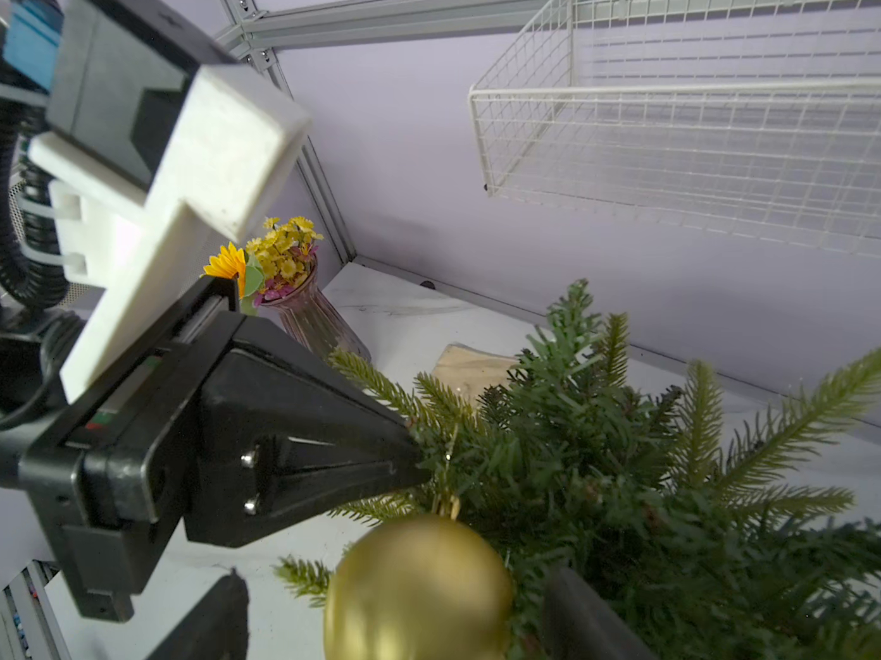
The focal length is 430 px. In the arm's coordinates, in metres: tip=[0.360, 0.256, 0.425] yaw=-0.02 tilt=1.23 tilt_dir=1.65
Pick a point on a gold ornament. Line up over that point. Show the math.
Gold ornament: pixel (416, 631)
Spot straight below the gripper: (407, 612)
Gap right in the image: about 0.002 m
Gap up in the image: about -0.004 m
Image right, in the arm's axes = (cos(yaw), sin(yaw)) = (cos(-0.02), sin(-0.02)) = (1.000, -0.020)
Image up, in the arm's axes = (-sin(yaw), cos(yaw)) = (0.020, 1.000)
Move = gap right * image right + gap up * image up = 0.002 * (1.000, -0.020) + (-0.004) * (0.020, 1.000) = (0.002, -0.004) m
Goal = tip + move = (0.360, 0.256) + (0.002, -0.004) = (0.362, 0.252) m
Length of the move = sqrt(0.002^2 + (-0.004)^2) = 0.004 m
Lined up to begin with (within 0.02 m)? 0.004 < 0.02, so yes
